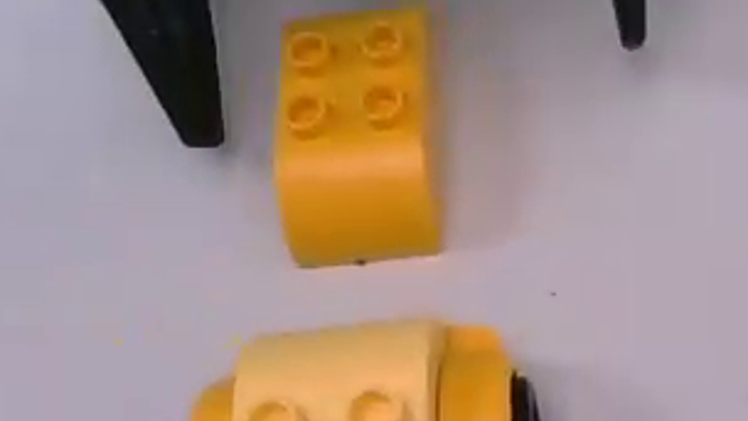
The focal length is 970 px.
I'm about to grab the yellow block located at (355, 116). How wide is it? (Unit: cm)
3.3
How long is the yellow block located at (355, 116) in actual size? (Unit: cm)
5.5
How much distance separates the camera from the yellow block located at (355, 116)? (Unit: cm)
19.8
